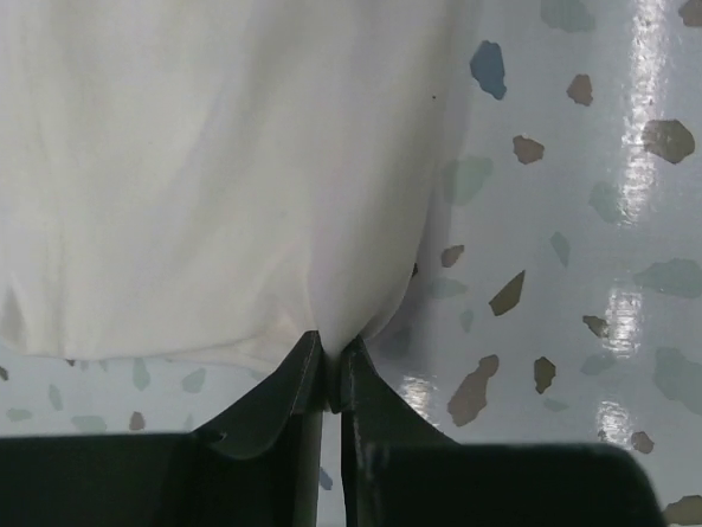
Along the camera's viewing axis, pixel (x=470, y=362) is 6.7 inches out.
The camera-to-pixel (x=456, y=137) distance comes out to 6.4 inches.
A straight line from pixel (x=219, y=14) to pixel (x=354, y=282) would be 4.3 inches long.
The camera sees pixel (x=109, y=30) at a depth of 7.0 inches.
